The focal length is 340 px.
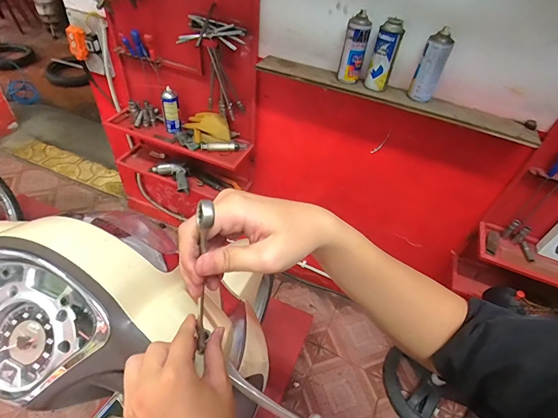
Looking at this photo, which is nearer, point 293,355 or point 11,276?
point 11,276

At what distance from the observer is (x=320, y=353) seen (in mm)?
1514

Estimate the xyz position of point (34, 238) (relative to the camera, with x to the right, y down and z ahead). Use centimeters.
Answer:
(-26.5, 3.2, 37.1)

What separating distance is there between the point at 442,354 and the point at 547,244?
96.2 cm

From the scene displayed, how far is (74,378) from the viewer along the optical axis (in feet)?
1.153

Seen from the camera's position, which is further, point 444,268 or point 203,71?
point 444,268

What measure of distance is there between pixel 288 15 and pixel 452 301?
94.5cm

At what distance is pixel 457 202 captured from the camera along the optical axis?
1.151 meters

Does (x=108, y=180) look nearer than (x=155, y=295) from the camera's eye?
No

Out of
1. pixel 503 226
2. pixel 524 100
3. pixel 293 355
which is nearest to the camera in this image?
pixel 524 100

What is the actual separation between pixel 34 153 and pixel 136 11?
62.38 inches

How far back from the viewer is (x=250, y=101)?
1.213m

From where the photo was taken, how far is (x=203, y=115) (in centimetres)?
130.3

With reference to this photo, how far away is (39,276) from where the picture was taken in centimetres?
39.1

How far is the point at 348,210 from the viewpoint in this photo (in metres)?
1.409

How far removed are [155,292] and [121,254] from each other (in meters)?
0.061

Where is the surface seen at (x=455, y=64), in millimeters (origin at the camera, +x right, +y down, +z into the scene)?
(465, -383, 901)

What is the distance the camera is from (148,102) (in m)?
1.404

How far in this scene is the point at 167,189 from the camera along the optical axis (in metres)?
1.780

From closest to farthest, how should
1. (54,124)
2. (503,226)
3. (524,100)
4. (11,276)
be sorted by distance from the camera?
1. (11,276)
2. (524,100)
3. (503,226)
4. (54,124)

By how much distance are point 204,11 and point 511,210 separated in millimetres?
1148

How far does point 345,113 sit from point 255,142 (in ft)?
1.329

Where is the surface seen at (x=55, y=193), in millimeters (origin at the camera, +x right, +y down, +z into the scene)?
(-1371, -96, 2099)
